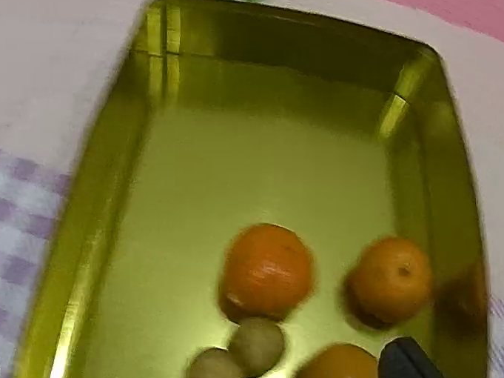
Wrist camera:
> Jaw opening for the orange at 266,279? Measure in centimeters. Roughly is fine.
around 4 cm
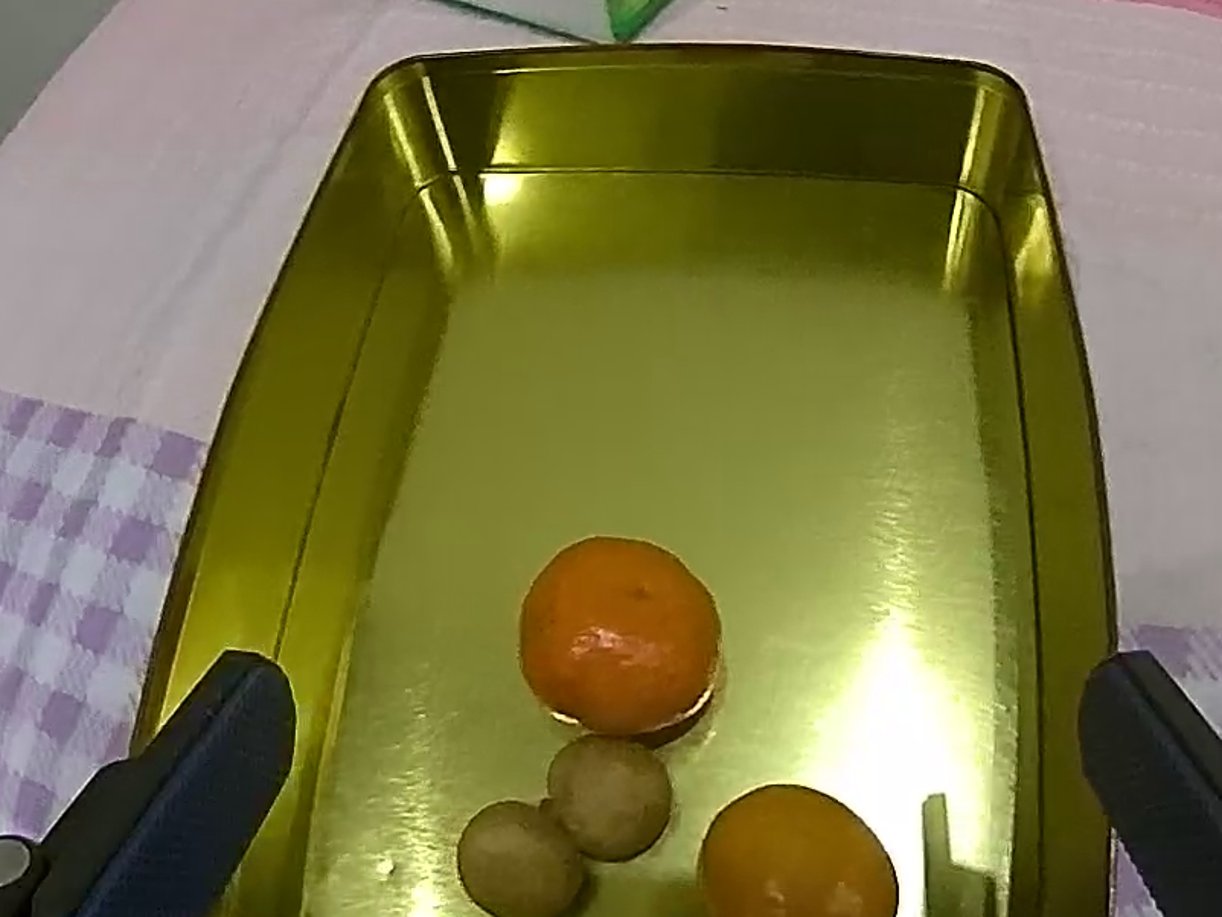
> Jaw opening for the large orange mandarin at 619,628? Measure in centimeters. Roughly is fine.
around 4 cm
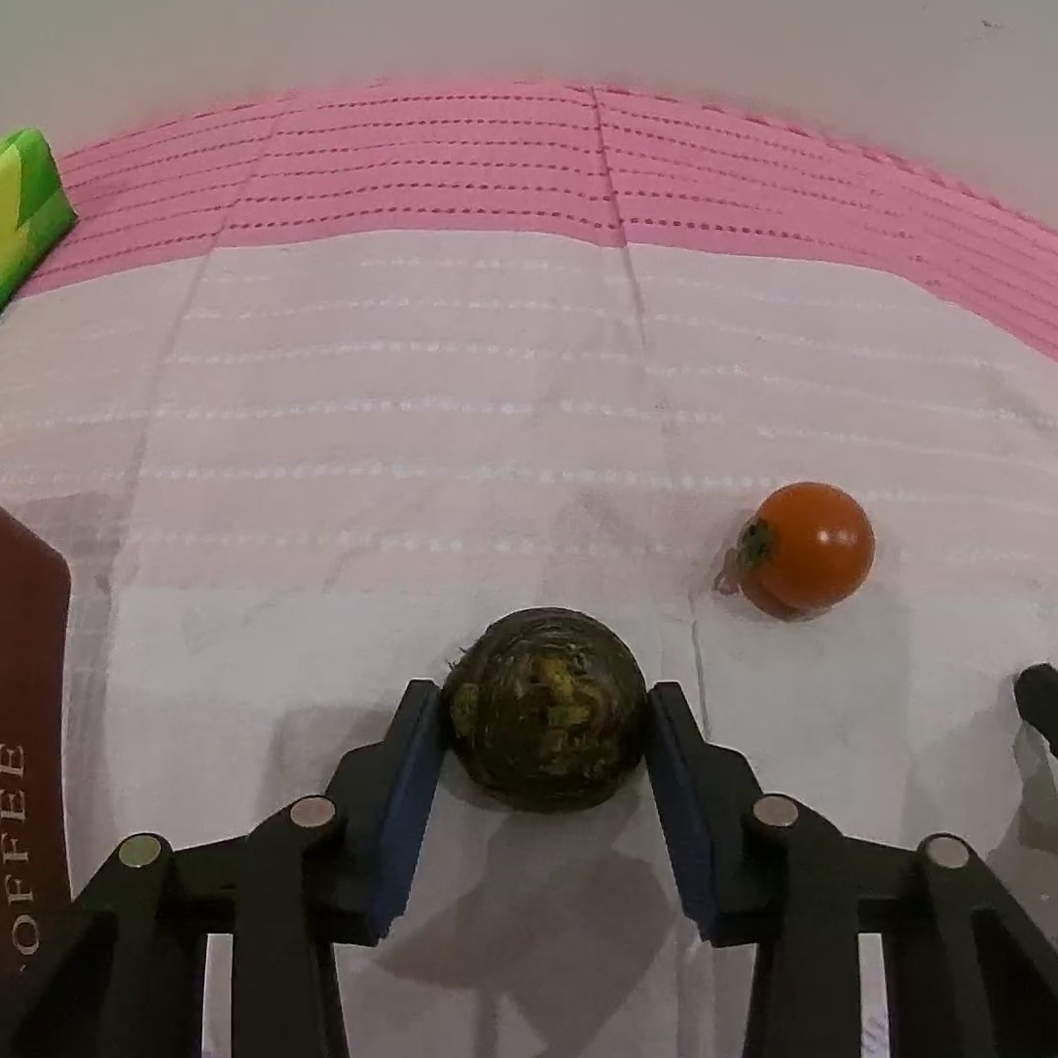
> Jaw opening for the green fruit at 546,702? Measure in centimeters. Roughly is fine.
around 4 cm
